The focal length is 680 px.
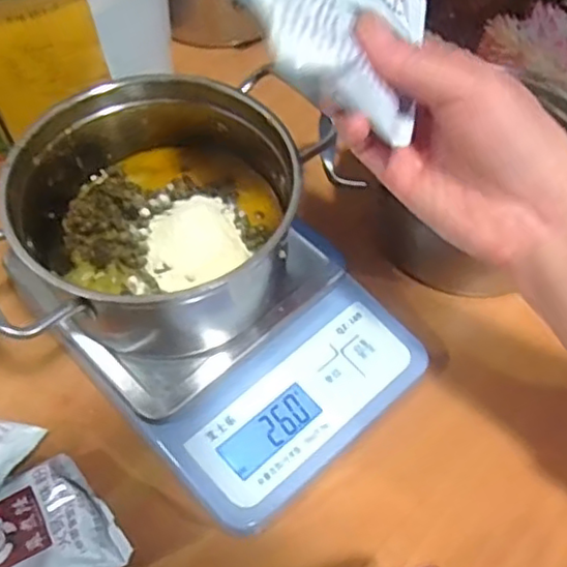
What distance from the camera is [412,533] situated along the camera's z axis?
1.169ft

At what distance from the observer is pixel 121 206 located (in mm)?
373

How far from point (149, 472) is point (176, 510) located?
0.027 metres

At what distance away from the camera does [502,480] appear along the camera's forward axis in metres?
0.371

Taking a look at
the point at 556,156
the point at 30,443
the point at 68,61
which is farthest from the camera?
the point at 68,61

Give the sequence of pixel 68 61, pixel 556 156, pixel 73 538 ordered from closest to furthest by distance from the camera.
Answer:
1. pixel 556 156
2. pixel 73 538
3. pixel 68 61

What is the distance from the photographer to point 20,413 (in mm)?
401

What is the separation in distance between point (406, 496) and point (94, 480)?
0.174m

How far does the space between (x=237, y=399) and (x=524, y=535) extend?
0.568 ft

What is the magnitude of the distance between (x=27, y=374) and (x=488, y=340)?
0.935 ft

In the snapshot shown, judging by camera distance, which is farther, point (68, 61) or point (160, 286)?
point (68, 61)

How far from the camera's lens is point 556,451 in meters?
0.389

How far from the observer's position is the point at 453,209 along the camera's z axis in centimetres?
29.5

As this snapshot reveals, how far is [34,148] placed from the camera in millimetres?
369

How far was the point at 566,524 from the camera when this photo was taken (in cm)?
36.0

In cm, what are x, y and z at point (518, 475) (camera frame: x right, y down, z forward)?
(13.2, 10.8, 37.4)

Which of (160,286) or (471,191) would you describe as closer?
(471,191)

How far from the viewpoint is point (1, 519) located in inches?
13.73

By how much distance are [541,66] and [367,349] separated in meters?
0.290

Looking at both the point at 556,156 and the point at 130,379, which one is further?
the point at 130,379

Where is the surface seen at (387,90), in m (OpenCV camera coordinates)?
(0.043, -0.079, 0.287)

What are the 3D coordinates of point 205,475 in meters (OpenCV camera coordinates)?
(-0.042, 0.103, 0.360)

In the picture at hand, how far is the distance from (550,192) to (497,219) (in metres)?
0.023
